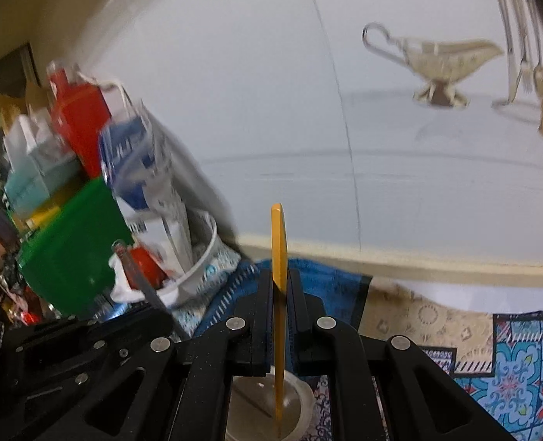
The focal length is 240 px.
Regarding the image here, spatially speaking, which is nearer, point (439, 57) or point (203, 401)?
point (203, 401)

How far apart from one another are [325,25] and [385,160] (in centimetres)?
15.0

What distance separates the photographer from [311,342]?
0.07 metres

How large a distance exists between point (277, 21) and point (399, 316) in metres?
0.38

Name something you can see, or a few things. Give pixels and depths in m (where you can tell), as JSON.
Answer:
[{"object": "yellow stick-like utensil", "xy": [278, 248], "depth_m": 0.107}, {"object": "patterned mat", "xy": [515, 353]}]

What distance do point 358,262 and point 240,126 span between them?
24.6 centimetres

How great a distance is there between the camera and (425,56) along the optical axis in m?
0.14

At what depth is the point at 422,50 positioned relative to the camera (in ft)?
0.44

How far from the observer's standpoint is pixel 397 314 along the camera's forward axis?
279 millimetres

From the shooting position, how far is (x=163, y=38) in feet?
0.72

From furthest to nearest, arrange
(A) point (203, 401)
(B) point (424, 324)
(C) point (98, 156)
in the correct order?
(C) point (98, 156)
(B) point (424, 324)
(A) point (203, 401)

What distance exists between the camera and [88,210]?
13.63 inches

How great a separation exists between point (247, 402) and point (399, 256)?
26.9 cm

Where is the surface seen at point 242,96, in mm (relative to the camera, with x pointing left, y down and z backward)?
(34, -142, -248)

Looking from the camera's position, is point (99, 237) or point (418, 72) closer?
point (418, 72)

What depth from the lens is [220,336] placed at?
0.237 feet

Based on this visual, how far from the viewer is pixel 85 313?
33.7cm

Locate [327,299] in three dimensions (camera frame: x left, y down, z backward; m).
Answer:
(-0.083, 0.118, -0.338)
